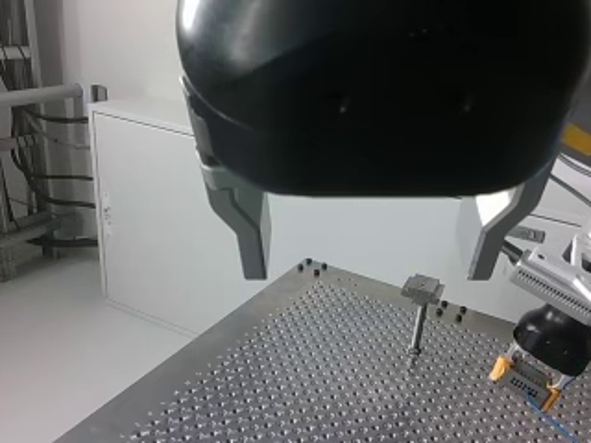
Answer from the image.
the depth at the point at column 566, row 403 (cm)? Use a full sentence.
Relative to the camera, the point at column 566, row 403 sits at a depth of 66.1 cm.

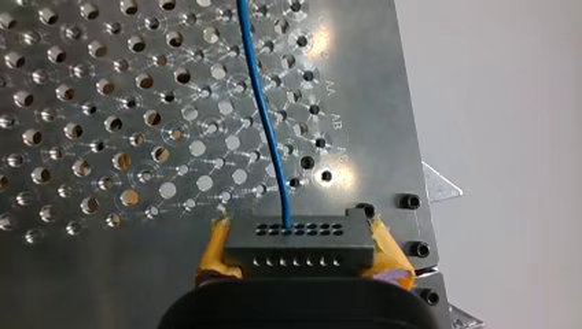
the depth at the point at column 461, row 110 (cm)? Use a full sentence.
Relative to the camera, the point at column 461, row 110 sits at a depth of 28.5 cm.

